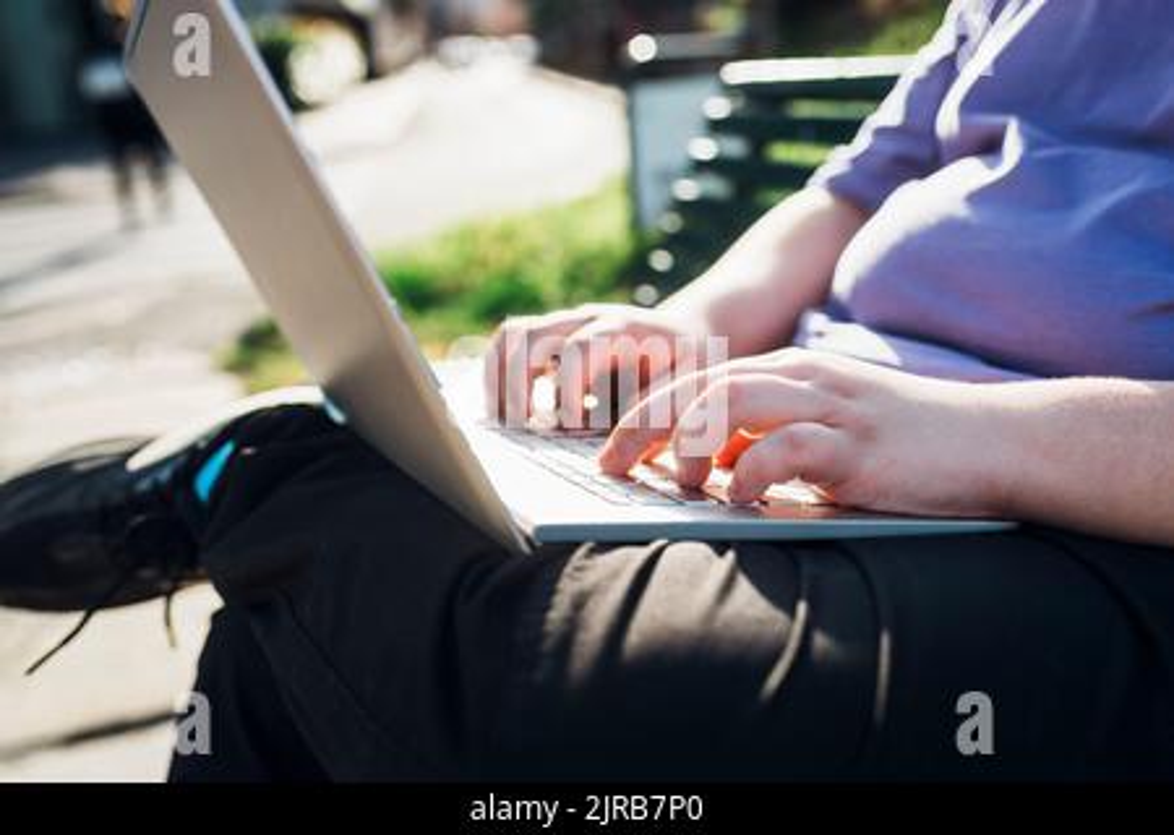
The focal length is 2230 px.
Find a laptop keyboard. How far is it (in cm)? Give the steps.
Location: (601, 484)
Endpoints: (494, 431), (723, 502)
Size in the image = sqrt((723 - 494)^2 + (502 - 431)^2) = 240 px
Physical size: about 13.0 cm
Depth = focal length * physical size / size in the image = 2230 * 13.0 / 240 = 120.8 cm
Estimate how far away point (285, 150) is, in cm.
105.1
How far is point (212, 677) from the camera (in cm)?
117.2
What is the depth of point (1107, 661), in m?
1.056
